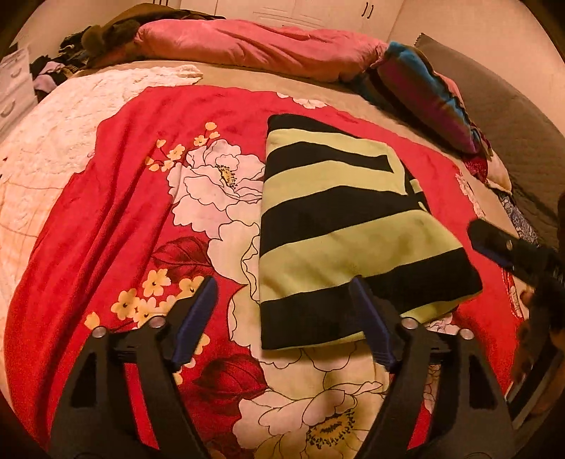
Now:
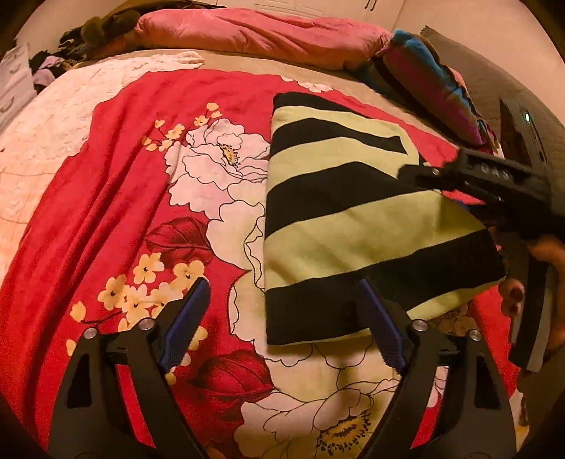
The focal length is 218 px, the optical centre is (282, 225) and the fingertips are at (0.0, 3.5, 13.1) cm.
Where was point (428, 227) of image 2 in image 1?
[406, 247]
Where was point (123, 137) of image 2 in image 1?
[126, 156]
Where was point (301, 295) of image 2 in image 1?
[291, 306]
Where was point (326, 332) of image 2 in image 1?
[314, 338]
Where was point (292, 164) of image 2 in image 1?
[284, 188]
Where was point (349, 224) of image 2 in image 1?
[333, 245]
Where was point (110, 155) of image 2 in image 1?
[115, 175]
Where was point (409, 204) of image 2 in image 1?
[388, 227]
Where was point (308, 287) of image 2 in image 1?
[297, 300]
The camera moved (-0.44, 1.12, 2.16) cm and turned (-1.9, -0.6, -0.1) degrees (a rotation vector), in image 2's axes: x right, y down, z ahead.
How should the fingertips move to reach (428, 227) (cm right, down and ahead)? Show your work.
In image 1: (406, 247)
Lens distortion: too large to triangulate
Depth ≈ 12.5 cm
Right of the camera ≈ 10.0 cm
Down from the camera ≈ 0.2 cm
From the fingertips = (right, down, depth) − fingertips = (10.0, 0.2, 12.5) − (0.0, 3.5, 13.1) = (10.0, -3.3, -0.6) cm
Between the fingers? no
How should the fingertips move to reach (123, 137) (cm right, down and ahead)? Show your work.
In image 1: (126, 156)
Lens distortion: too large to triangulate
Depth ≈ 19.8 cm
Right of the camera ≈ -19.6 cm
Down from the camera ≈ -10.8 cm
From the fingertips = (right, down, depth) − fingertips = (-19.6, -10.8, 19.8) − (0.0, 3.5, 13.1) = (-19.6, -14.3, 6.7) cm
Between the fingers? no
